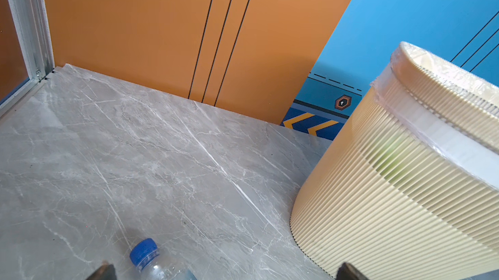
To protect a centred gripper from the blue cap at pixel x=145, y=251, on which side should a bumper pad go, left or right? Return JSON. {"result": "left"}
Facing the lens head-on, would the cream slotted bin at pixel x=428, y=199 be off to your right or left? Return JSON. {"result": "left"}
